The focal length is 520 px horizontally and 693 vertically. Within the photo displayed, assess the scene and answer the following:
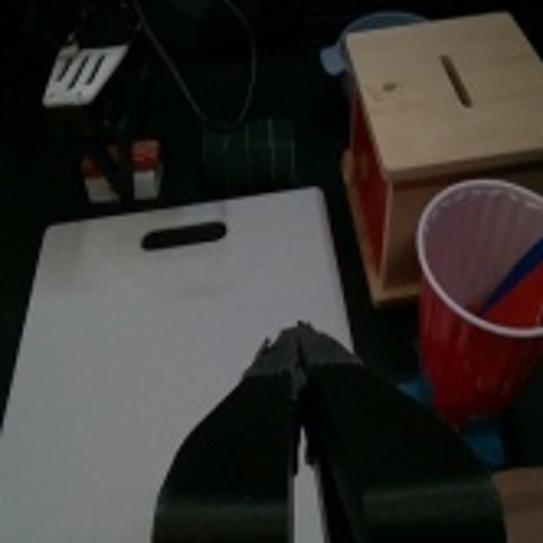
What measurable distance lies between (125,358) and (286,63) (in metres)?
0.381

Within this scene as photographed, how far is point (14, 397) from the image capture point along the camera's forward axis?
37.9 cm

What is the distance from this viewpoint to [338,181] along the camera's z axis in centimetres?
50.3

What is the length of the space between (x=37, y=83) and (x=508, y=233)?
0.596 metres

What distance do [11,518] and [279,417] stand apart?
0.302 m

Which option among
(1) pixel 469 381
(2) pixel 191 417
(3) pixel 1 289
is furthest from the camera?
(3) pixel 1 289

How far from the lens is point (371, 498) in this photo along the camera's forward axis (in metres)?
0.075

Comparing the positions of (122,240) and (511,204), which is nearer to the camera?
(511,204)

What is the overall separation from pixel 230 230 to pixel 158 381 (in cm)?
13.5

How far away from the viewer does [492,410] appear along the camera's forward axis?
12.45 inches

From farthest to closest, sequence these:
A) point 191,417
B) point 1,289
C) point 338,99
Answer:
point 338,99
point 1,289
point 191,417

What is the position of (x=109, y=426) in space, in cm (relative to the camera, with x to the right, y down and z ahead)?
(-11.4, 8.2, 35.9)

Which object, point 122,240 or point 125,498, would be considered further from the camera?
point 122,240

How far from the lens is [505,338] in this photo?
0.877 ft

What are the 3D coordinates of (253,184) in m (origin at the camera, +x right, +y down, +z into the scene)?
(-0.017, -0.062, 0.492)

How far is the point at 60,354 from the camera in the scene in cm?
40.0

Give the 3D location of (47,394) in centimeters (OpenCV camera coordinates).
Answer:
(-16.7, 6.9, 38.0)

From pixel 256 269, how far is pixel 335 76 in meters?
0.188

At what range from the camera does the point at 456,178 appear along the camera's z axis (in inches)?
13.61

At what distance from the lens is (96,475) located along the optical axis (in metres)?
0.338

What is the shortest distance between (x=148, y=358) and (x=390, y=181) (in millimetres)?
204

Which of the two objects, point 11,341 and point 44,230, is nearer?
point 11,341

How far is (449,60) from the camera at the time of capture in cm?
40.3
